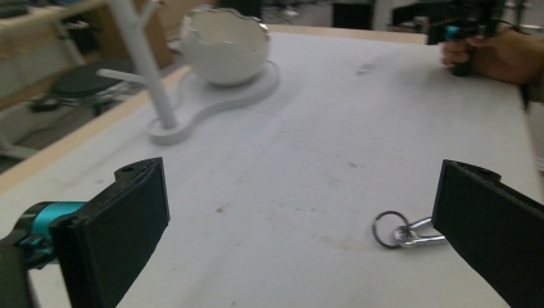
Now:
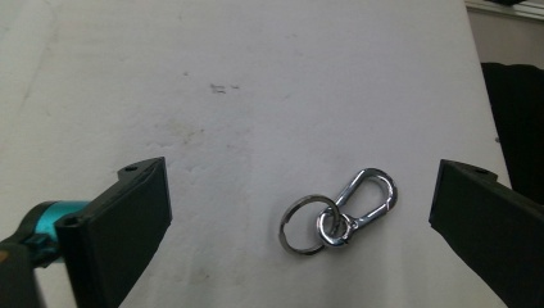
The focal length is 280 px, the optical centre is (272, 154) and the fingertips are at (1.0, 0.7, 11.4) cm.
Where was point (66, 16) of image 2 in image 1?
[289, 125]
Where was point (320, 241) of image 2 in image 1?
[396, 243]
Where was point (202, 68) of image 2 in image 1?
[346, 155]
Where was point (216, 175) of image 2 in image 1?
[343, 200]
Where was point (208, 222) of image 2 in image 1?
[334, 218]
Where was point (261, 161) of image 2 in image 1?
[369, 199]
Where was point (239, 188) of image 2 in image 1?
[354, 208]
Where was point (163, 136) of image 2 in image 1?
[319, 178]
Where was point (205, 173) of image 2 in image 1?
[338, 198]
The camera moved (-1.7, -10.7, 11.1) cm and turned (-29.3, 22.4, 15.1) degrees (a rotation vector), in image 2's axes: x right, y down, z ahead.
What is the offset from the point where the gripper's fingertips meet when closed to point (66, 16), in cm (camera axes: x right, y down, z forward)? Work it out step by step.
Same point in image 1: (289, 125)
Lens distortion: small
Corrected for the turn = (289, 125) rotated by (29.3, -22.4, -15.1) degrees = (131, -40)
Shift in x = 131 - 66 = 65 px
Pixels from centre = 131 - 272 = -141 px
Depth = (focal length × move right - pixels from centre × move ahead) / shift = (280 × (-1.7) - (-141) × 11.1) / 65 = (-476 - (-1565.1)) / 65 = 1089.1 / 65 = 16.8 cm
Right of the camera ≈ -12.5 cm
Down from the camera ≈ -8.4 cm
Offset = (right, down, depth) - fingertips = (-12.5, -8.4, 16.8) - (1.0, 0.7, 11.4) = (-13.5, -9.1, 5.4) cm
Between the fingers? no
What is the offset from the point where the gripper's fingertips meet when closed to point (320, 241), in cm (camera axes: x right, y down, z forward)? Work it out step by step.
Same point in image 1: (396, 243)
Lens distortion: small
Corrected for the turn = (396, 243) rotated by (29.3, -22.4, -15.1) degrees = (276, 76)
Shift in y = 76 - 241 = -165 px
Pixels from centre = 76 - 154 = -78 px
Depth = (focal length × move down - pixels from centre × move ahead) / shift = (280 × (-10.7) - (-78) × 11.1) / (-165) = (-2996 - (-865.8)) / (-165) = -2130.2 / (-165) = 12.9 cm
Right of the camera = (x - centre x) × depth / focal length = (320 - 272) × 12.9 / 280 = 2.2 cm
Down from the camera = (y - centre y) × depth / focal length = (241 - 154) × 12.9 / 280 = 4.0 cm
Offset = (right, down, depth) - fingertips = (2.2, 4.0, 12.9) - (1.0, 0.7, 11.4) = (1.2, 3.3, 1.5) cm
Between the fingers? no
